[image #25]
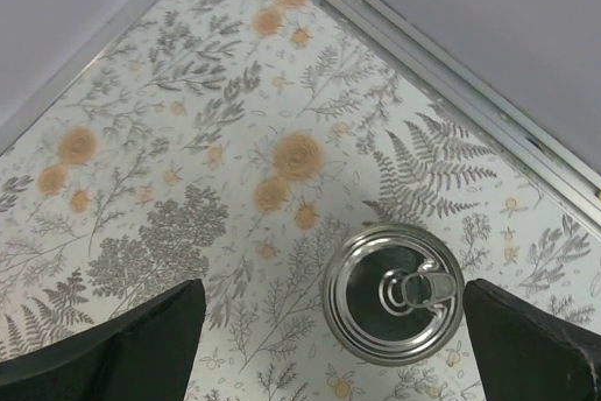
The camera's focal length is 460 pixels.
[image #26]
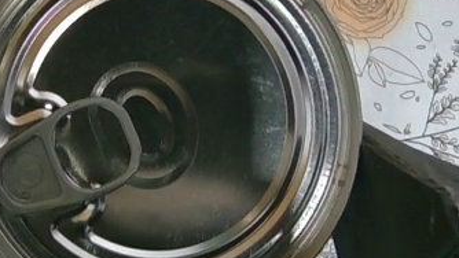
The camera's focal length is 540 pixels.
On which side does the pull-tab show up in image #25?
right
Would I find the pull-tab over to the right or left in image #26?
left
